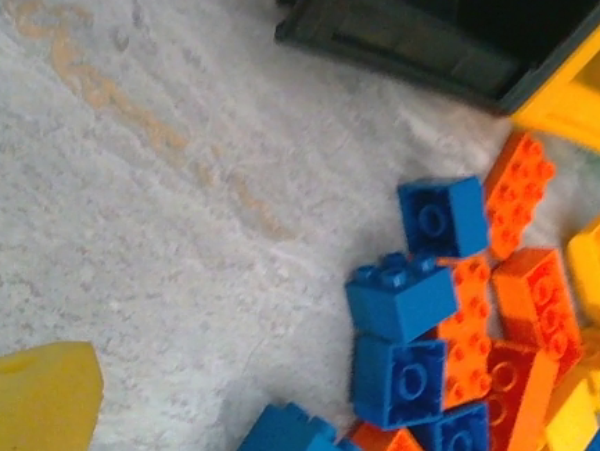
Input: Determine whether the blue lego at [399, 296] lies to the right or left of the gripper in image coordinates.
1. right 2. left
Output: 1
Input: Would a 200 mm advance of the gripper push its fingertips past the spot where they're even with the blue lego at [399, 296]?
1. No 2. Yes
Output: 2
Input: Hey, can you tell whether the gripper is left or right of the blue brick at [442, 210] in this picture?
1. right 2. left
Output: 2
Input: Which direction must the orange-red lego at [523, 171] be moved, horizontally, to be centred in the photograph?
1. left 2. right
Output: 1
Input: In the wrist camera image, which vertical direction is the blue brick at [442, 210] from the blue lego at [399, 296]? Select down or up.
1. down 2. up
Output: 2
